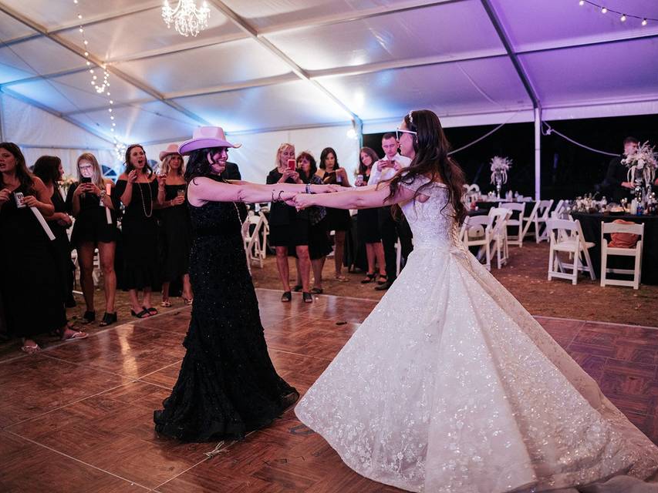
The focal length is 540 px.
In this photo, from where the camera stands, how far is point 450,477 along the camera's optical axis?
201 cm

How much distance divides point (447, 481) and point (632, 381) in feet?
6.54

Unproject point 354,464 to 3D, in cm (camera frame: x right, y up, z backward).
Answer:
(11, -96, -240)

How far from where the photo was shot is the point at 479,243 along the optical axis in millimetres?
7574

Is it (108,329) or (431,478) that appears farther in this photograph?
(108,329)

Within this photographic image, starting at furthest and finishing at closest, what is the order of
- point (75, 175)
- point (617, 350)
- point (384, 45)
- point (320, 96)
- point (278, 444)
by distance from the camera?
point (75, 175) → point (320, 96) → point (384, 45) → point (617, 350) → point (278, 444)

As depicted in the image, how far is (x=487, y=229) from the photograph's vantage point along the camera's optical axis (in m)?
7.60

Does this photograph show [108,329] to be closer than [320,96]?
Yes

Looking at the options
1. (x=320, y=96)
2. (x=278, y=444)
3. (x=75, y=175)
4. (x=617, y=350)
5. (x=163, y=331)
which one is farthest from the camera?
(x=75, y=175)

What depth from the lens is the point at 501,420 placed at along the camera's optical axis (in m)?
2.02

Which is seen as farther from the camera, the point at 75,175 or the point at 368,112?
the point at 75,175

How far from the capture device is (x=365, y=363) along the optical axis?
2453 mm

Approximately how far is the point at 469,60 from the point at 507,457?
8.59m

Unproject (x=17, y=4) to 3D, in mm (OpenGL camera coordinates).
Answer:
(-5495, 4282, -9744)

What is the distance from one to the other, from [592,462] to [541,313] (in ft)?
10.7

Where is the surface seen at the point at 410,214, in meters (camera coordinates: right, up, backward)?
(0.39, 0.15, -2.58)

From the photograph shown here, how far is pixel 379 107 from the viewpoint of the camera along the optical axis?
12.0 m

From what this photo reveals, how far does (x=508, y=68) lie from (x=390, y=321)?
825 centimetres

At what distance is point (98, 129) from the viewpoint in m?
15.1

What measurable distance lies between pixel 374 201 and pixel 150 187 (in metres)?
3.51

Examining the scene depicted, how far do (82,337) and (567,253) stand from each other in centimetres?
738

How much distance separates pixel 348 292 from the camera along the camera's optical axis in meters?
6.48

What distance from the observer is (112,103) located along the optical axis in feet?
43.8
